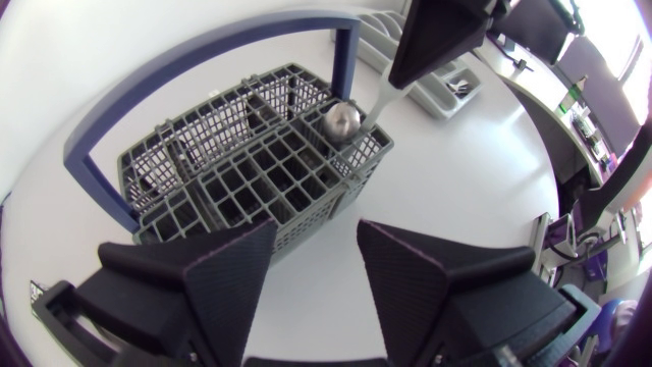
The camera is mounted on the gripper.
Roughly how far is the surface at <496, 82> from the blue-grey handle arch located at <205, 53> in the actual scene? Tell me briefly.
854 millimeters or so.
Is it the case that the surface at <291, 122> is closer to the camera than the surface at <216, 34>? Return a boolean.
False
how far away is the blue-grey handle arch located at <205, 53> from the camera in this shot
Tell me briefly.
Depth: 91 millimeters.
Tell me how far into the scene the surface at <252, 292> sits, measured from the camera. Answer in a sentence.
I'd estimate 75 millimeters.
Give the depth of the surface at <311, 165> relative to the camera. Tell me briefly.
179 millimeters, roughly.
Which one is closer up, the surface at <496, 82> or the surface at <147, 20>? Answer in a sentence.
That would be the surface at <147, 20>.
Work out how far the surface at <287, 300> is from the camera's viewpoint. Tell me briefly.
Estimated at 222 millimeters.
